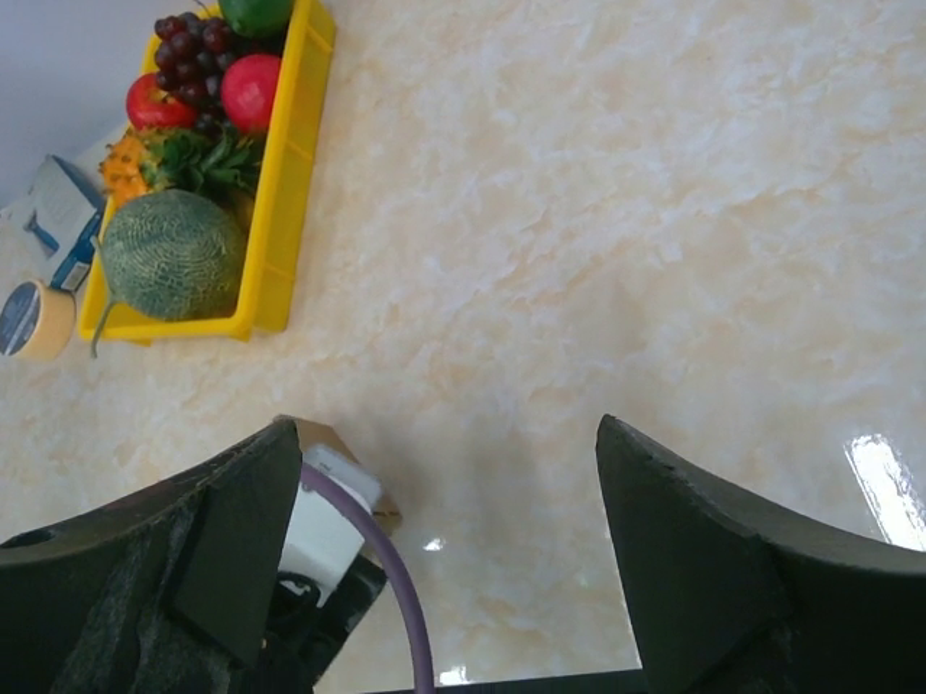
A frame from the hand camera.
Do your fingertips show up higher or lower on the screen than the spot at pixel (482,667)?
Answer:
higher
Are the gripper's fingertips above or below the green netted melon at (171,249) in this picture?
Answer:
below
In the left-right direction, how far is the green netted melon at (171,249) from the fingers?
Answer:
23.7 centimeters to the left
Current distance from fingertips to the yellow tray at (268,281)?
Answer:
39.4 centimeters
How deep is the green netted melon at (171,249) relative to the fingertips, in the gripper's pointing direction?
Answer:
28.5 centimeters
